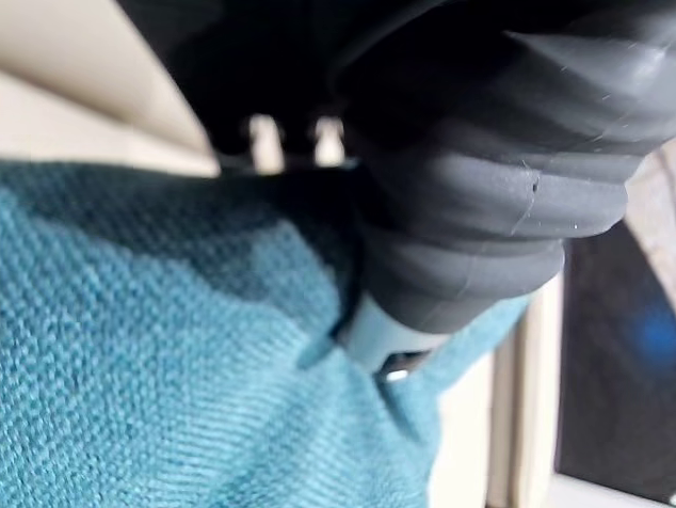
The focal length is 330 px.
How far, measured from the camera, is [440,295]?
0.07 metres

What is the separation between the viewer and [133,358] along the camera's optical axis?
7.3cm

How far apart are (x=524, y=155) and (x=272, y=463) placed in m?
0.09

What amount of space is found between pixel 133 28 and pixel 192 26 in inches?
0.42

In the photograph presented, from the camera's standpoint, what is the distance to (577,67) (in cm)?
4.3

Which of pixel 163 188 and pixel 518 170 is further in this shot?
pixel 163 188

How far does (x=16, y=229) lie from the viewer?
0.07 metres

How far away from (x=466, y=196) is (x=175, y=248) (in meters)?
0.07

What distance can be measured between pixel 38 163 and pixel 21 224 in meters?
0.02

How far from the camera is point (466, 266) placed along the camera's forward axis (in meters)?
0.06

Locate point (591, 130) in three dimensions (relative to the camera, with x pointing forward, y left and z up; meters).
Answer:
(0.047, -0.035, 0.017)

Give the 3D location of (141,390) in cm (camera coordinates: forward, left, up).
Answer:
(7.2, 4.3, -3.0)

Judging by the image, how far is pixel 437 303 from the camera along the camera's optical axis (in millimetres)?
67

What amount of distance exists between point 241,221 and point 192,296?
0.070 ft

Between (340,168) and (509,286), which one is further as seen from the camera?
(340,168)

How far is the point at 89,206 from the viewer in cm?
7.8

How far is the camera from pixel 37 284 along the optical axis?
7.2cm

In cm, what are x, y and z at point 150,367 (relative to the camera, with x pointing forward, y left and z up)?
(7.3, 4.1, -2.5)

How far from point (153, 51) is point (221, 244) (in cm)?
4.1

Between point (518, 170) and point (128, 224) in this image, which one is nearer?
point (518, 170)

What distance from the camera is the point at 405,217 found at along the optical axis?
0.06 m
